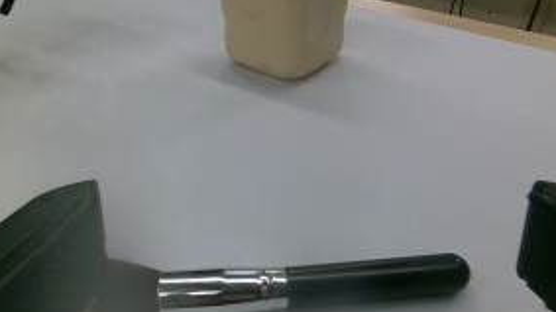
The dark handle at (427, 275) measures 1.6 centimetres across.
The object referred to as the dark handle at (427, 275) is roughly 7.6 centimetres long.
